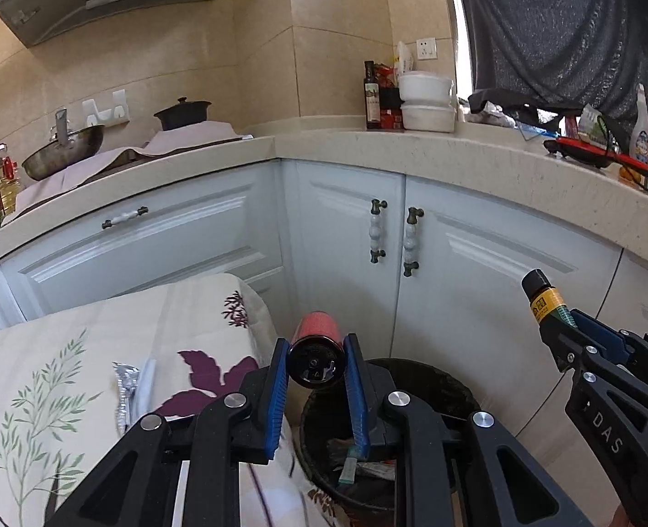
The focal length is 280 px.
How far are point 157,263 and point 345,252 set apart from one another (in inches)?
17.88

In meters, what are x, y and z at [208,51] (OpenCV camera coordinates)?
(-0.485, -0.924, 0.874)

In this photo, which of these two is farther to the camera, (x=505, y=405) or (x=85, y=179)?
(x=85, y=179)

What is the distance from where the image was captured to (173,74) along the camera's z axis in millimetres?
836

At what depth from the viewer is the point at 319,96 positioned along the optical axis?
762mm

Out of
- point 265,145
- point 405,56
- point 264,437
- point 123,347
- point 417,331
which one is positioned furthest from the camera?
point 405,56

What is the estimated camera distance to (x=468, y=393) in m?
0.37

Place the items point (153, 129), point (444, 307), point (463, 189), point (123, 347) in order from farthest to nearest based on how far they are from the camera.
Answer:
point (153, 129) > point (444, 307) > point (463, 189) > point (123, 347)

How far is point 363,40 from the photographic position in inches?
29.89

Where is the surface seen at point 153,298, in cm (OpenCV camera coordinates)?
(-24.5, 4.8, 34.8)

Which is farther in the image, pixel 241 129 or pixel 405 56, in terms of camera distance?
pixel 241 129

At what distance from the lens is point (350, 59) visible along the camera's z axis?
0.76 meters

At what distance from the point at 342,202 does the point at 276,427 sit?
527mm

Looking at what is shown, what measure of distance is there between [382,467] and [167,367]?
14.39 inches

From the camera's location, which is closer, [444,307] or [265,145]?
[444,307]

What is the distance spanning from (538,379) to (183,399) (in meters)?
0.46

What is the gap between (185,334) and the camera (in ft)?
0.92

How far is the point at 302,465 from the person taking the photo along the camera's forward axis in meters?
0.29

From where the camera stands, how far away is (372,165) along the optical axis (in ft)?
1.43

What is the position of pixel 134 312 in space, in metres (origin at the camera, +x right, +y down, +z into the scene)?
(-0.260, 0.065, 0.318)

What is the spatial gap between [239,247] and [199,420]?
70.1 cm

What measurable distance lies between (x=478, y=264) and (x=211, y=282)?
0.38m

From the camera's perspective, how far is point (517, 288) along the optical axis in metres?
0.31
